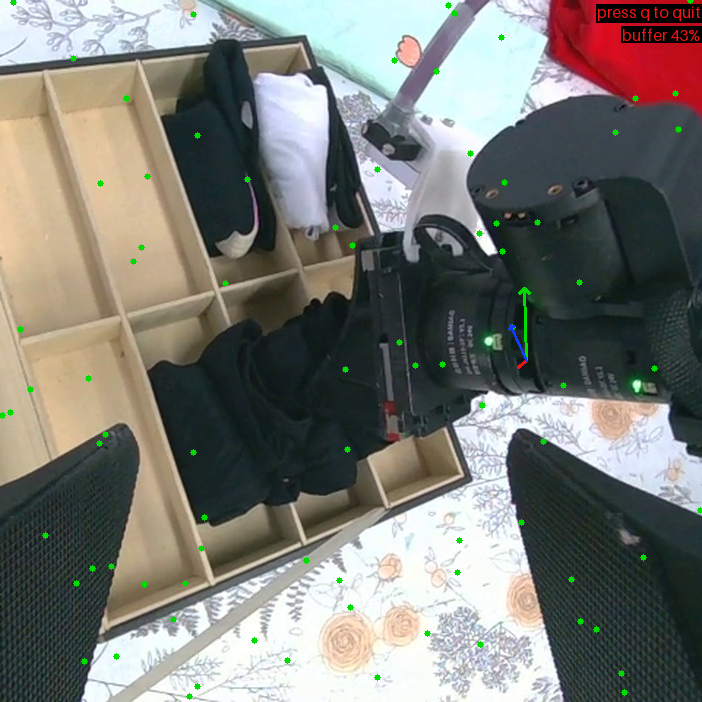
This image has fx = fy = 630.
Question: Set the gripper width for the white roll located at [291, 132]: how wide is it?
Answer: Approximately 4.5 cm.

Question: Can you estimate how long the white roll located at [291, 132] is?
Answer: That's around 9.7 cm.

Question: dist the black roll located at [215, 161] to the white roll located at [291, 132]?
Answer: It comes to 5.1 cm.

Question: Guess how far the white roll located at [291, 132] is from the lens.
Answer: It's about 39.5 cm away.

